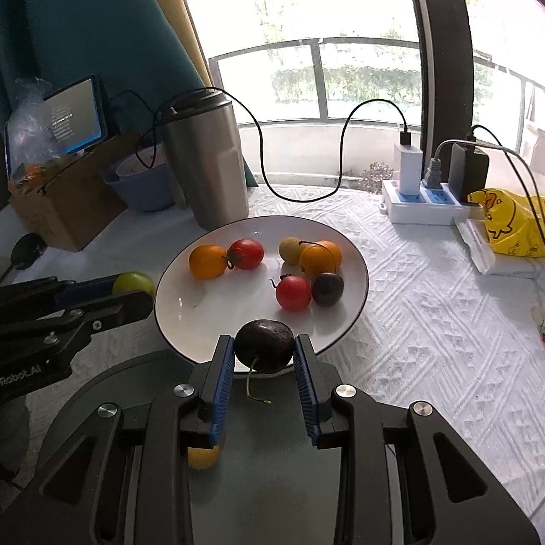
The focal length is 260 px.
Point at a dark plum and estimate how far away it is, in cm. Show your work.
Location: (265, 345)
Endpoints: (264, 319), (264, 374)
Size in the image = 374 - 319 = 55 px
Real size ≈ 2.6 cm
Depth = focal length × real size / size in the image = 260 × 2.6 / 55 = 12.3 cm
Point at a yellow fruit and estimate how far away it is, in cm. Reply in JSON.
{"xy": [204, 457], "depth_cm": 11.9}
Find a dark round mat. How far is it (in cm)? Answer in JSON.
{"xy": [107, 390], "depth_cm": 17.8}
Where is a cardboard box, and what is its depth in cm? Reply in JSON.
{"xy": [74, 197], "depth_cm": 31.9}
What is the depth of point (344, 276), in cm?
20.9
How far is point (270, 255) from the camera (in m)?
0.261
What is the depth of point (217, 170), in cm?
26.6
